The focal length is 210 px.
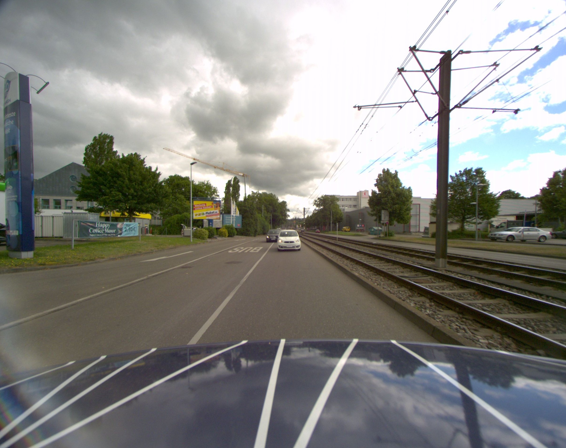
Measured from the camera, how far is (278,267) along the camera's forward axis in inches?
363

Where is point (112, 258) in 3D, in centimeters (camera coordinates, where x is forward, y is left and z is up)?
(1103, 879, -180)

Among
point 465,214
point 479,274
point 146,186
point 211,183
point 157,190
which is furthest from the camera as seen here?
point 211,183

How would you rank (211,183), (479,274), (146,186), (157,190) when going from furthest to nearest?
(211,183) → (157,190) → (146,186) → (479,274)

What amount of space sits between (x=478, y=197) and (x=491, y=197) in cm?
462

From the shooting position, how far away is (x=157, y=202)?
22.7 metres

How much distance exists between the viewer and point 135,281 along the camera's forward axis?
283 inches

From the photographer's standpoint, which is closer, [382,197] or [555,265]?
[555,265]

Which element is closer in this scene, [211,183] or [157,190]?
[157,190]

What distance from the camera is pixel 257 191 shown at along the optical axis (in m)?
63.3

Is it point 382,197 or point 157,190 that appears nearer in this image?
point 157,190

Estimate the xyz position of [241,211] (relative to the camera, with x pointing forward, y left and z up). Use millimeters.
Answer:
(50528, 9761, 2822)

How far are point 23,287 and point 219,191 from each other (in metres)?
64.3

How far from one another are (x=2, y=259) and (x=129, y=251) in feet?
15.7

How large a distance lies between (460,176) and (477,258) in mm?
22401

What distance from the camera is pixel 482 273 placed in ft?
22.9

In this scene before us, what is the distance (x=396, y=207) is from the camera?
3417 centimetres

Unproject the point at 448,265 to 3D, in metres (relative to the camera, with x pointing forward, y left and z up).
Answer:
(8.42, -6.51, -1.64)

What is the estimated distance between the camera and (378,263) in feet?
32.0

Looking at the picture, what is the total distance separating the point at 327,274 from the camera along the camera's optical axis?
7740 millimetres

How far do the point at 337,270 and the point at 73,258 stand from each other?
11.9m

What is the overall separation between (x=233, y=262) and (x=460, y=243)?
22763 millimetres

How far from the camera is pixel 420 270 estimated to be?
7.91 m
